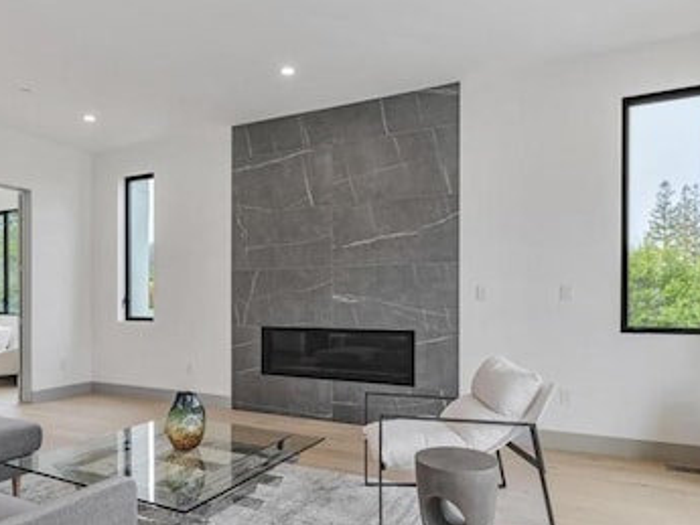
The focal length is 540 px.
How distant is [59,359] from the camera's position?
19.3 feet

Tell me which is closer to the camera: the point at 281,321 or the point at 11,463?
the point at 11,463

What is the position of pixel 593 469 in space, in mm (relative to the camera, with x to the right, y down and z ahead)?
(1581, 1376, 3651)

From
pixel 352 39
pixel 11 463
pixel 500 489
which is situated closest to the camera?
pixel 11 463

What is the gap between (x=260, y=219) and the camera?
5.41 meters

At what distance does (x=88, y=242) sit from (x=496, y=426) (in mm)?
5381

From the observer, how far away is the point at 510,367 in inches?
124

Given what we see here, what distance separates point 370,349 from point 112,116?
10.9 feet

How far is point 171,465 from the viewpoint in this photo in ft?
8.44

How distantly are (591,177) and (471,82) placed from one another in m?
1.21

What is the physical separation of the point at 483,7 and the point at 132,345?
192 inches

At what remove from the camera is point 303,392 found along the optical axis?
5.08 m

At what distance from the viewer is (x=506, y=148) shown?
14.7 ft

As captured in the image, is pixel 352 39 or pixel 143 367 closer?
pixel 352 39

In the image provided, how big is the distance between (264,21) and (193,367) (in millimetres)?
3600

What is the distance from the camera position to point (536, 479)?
137 inches

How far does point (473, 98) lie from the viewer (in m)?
4.59

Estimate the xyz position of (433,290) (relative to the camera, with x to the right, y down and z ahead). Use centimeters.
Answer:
(67, 26, 462)

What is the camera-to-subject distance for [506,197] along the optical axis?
4435 mm

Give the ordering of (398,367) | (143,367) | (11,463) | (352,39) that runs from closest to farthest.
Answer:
1. (11,463)
2. (352,39)
3. (398,367)
4. (143,367)

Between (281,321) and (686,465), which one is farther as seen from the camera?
(281,321)

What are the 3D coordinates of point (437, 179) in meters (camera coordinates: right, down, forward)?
(0.70, -0.68, 4.69)

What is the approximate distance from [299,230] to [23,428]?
10.1ft
